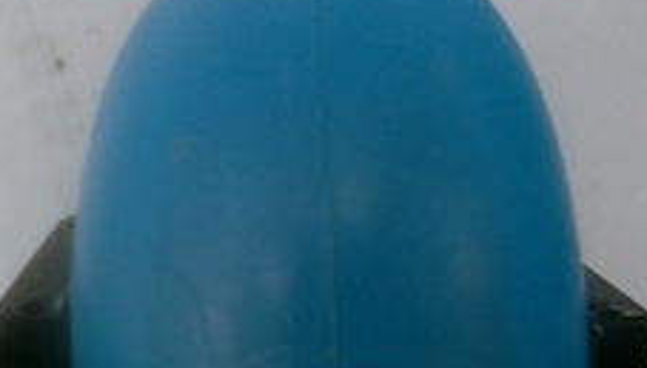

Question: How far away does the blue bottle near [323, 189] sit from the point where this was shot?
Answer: About 6.8 centimeters

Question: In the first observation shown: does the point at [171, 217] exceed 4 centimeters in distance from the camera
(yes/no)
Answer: Yes

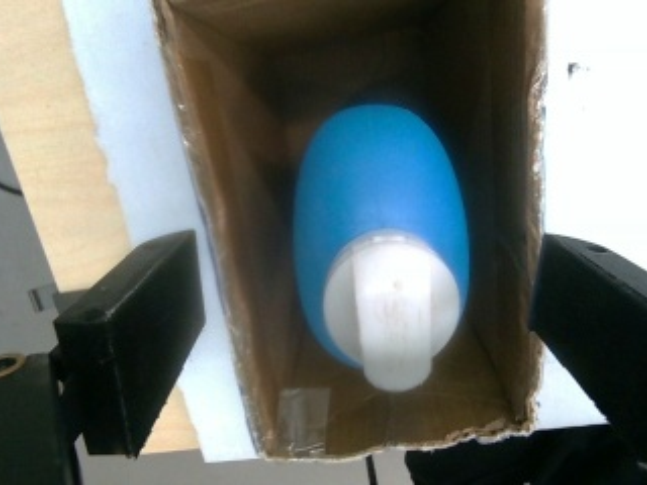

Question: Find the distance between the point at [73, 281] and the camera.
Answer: About 34.8 centimeters

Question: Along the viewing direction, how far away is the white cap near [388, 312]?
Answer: About 9.9 centimeters

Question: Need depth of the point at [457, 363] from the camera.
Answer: About 18.1 centimeters

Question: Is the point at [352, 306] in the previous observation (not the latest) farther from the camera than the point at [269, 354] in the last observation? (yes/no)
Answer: No

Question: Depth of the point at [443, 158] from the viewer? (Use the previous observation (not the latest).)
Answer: About 7.2 centimeters

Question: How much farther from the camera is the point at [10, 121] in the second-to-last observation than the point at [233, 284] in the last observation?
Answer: 6.9 centimeters

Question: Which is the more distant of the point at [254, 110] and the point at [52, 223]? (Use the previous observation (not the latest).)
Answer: The point at [52, 223]

